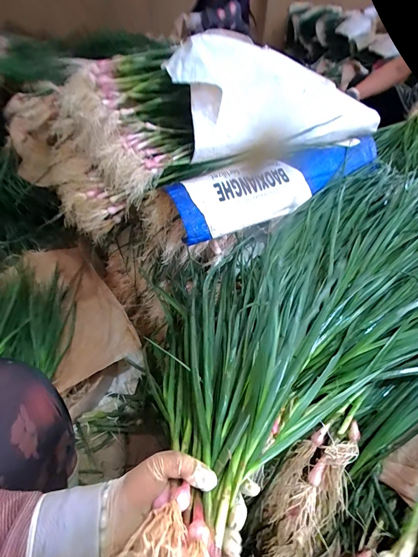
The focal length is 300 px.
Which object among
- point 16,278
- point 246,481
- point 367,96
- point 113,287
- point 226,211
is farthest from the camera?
point 367,96

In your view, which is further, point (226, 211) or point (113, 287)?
point (113, 287)

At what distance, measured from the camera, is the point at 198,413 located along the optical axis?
33.1 cm

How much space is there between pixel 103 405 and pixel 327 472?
1.667ft

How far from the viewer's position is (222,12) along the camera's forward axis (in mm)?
1880

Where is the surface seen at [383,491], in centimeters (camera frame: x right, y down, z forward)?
(22.1, 26.9, 38.4)

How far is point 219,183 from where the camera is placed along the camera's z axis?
1.852ft

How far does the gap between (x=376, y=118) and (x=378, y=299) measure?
51.6cm

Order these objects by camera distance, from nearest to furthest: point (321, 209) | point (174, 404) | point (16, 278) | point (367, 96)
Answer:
point (174, 404) → point (321, 209) → point (16, 278) → point (367, 96)

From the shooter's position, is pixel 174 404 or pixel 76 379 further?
pixel 76 379

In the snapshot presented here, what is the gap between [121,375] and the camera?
749 mm

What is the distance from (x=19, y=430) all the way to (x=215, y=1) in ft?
7.862

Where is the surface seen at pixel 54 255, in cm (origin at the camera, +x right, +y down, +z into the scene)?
(-52.1, -7.7, 102.0)

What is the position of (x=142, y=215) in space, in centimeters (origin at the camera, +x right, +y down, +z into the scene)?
(-13.6, -12.9, 62.2)

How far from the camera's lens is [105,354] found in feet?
2.218

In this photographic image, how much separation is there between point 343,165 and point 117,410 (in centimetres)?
74.8

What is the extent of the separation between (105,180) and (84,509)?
518 millimetres

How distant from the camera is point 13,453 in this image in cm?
30.7

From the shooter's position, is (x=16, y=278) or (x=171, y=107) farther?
(x=16, y=278)

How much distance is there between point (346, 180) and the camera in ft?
2.180

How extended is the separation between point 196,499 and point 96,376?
0.486 metres

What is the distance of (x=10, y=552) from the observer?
0.238m

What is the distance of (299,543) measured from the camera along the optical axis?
363 millimetres
